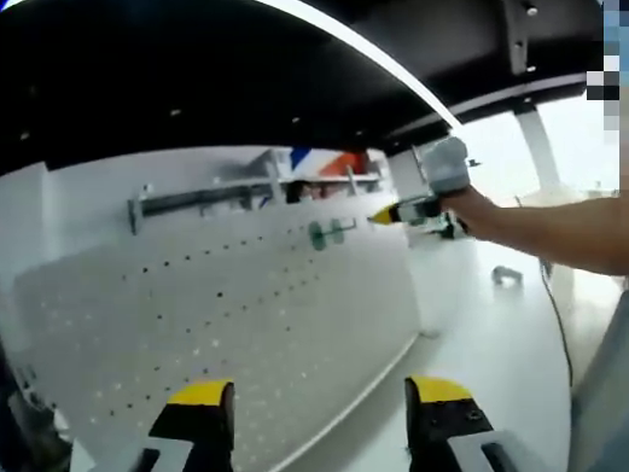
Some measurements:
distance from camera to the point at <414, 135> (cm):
501.6
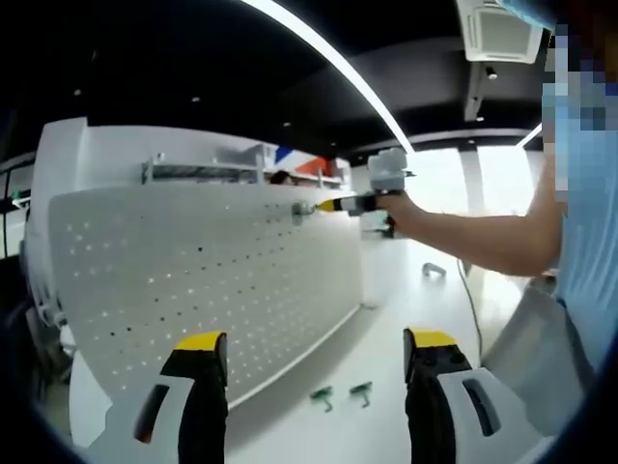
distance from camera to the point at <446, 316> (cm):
46.6
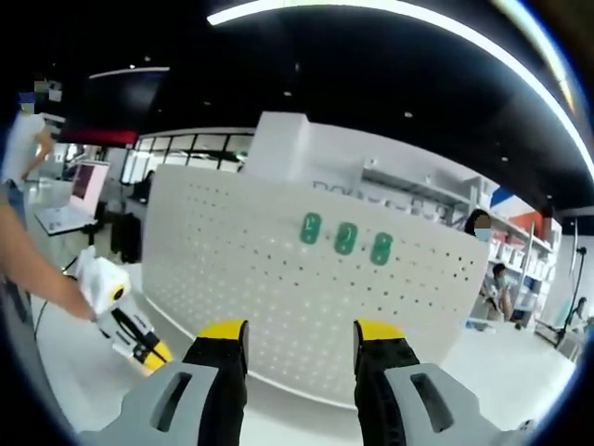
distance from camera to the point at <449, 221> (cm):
223.3
